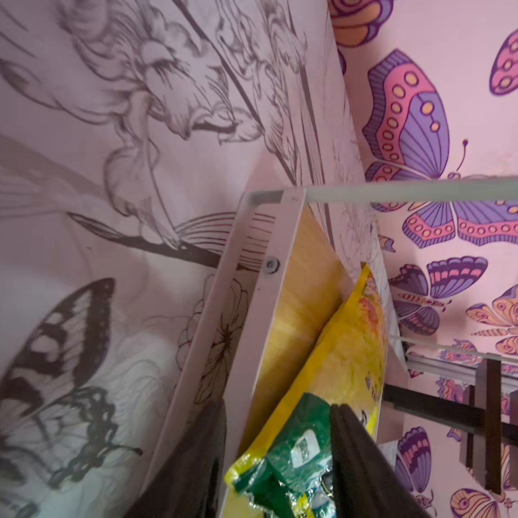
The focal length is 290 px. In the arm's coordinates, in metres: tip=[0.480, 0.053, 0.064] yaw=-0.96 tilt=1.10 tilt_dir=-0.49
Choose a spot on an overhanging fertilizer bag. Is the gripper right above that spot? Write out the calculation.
Overhanging fertilizer bag: at (282, 475)
Going straight down, the gripper lands at: (237, 403)
Offset right in the image ≈ 0.007 m
Offset up in the image ≈ -0.025 m
Image right, in the arm's axes = (cos(yaw), sin(yaw)) = (cos(-0.96), sin(-0.96)) = (0.574, -0.819)
Image up, in the arm's axes = (-sin(yaw), cos(yaw)) = (0.819, 0.574)
Move = offset right × image right + offset up × image up = 0.007 × (0.574, -0.819) + (-0.025) × (0.819, 0.574) = (-0.016, -0.020) m
New position = tip + move = (0.480, 0.053) + (-0.016, -0.020) = (0.464, 0.033) m
Length of the move = √((-0.016)² + (-0.020)²) = 0.026 m
Lined up (within 0.02 m)? 0.026 ≥ 0.02, so no
